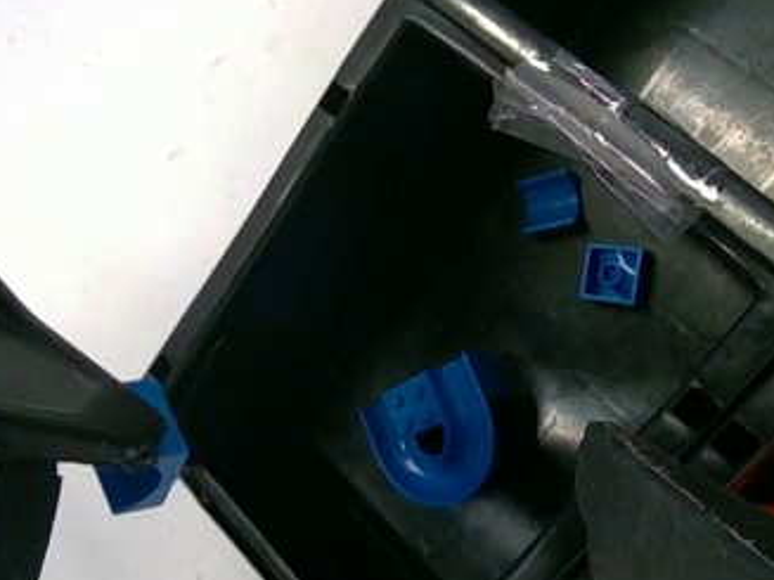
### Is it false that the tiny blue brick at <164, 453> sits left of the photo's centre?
no

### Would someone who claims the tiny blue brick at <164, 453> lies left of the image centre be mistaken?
no

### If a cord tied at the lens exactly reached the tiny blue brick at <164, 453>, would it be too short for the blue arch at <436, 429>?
yes

